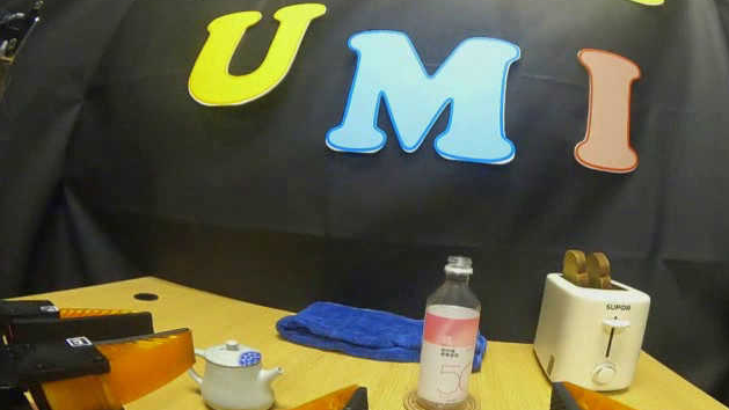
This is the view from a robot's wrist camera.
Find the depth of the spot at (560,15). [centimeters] 61.8 centimeters.
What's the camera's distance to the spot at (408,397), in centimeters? 35.6 centimeters.
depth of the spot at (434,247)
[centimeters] 60.4 centimeters.
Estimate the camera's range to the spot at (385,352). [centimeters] 47.0 centimeters.
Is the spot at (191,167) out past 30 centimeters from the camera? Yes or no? Yes.
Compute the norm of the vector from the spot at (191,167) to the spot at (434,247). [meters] 0.531 meters.
